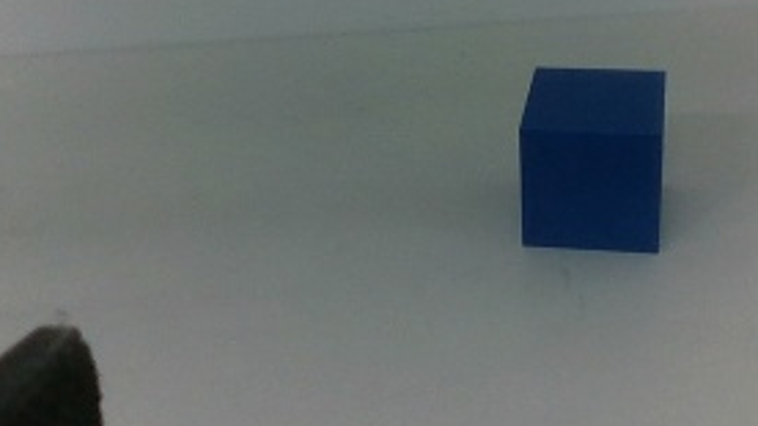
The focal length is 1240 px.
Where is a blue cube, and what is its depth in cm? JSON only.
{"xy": [594, 158], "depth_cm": 44.1}
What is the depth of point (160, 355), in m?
0.422
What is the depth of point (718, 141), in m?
0.532
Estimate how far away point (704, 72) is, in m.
0.591
